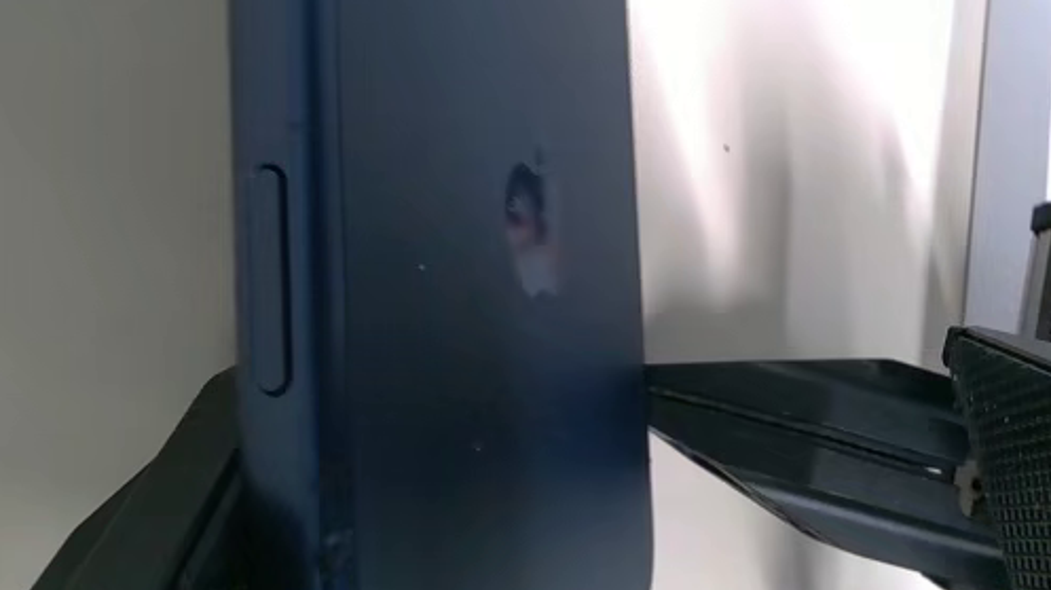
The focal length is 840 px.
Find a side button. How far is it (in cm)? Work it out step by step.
Location: (267, 220)
Opposite edges: (265, 168), (271, 394)
Size in the image = sqrt((271 - 265)**2 + (394 - 168)**2) = 226 px
Real size ~ 1.7 cm
Distance from the camera = focal length * real size / size in the image = 840 * 1.7 / 226 = 6.3 cm
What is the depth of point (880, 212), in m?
0.201
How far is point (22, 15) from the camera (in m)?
0.082
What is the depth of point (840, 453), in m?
0.123
